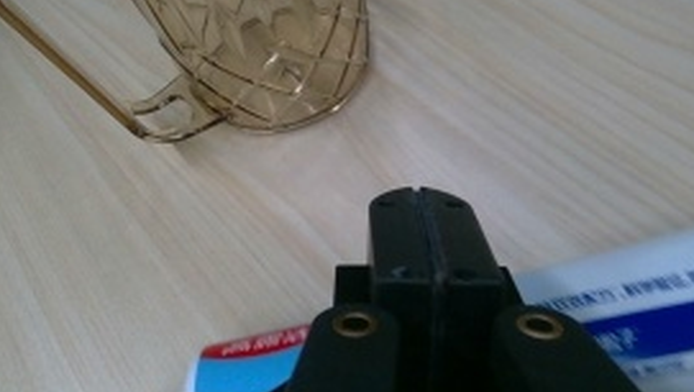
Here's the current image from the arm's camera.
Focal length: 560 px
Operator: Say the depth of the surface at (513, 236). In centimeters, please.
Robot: About 16.8 centimeters
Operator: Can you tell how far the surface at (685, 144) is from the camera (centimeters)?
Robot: About 17.3 centimeters
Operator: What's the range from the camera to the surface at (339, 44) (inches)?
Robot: About 7.4 inches
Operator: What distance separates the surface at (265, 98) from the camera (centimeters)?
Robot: About 19.2 centimeters
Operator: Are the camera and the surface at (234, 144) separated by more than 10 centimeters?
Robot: Yes
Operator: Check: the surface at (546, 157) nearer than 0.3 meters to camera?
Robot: Yes
